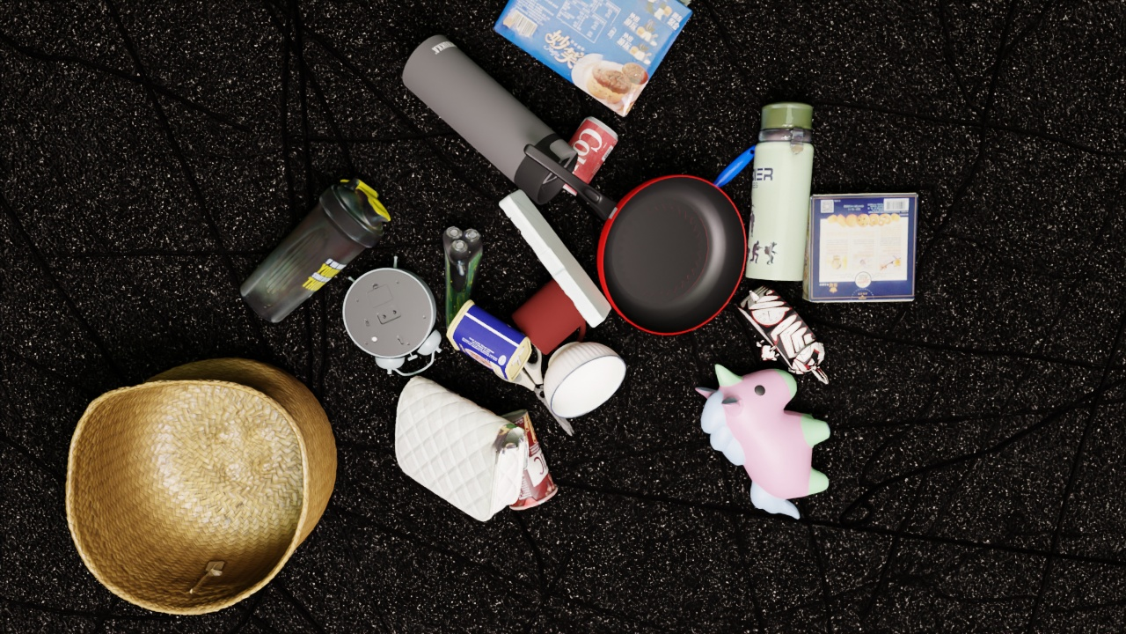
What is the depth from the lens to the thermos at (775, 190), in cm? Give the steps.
Opposite edges: (787, 102), (774, 280)
Actual size across the line of sight ≈ 23.7 cm
Size in the image = sqrt((787 - 774)^2 + (280 - 102)^2) = 178 px
Focal length ≈ 810 px
Distance = focal length * actual size / size in the image = 810 * 23.7 / 178 = 107.8 cm
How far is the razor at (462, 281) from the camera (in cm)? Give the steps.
Opposite edges: (449, 226), (453, 319)
Actual size across the line of sight ≈ 12.6 cm
Size in the image = sqrt((453 - 449)^2 + (319 - 226)^2) = 93 px
Distance = focal length * actual size / size in the image = 810 * 12.6 / 93 = 109.7 cm
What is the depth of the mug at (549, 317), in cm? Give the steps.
Opposite edges: (539, 289), (583, 339)
Actual size across the line of sight ≈ 9.1 cm
Size in the image = sqrt((583 - 539)^2 + (339 - 289)^2) = 67 px
Distance = focal length * actual size / size in the image = 810 * 9.1 / 67 = 110.0 cm
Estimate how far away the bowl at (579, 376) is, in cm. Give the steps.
Opposite edges: (544, 377), (624, 377)
Actual size across the line of sight ≈ 11.0 cm
Size in the image = 624 - 544 = 80 px
Distance = focal length * actual size / size in the image = 810 * 11.0 / 80 = 111.4 cm
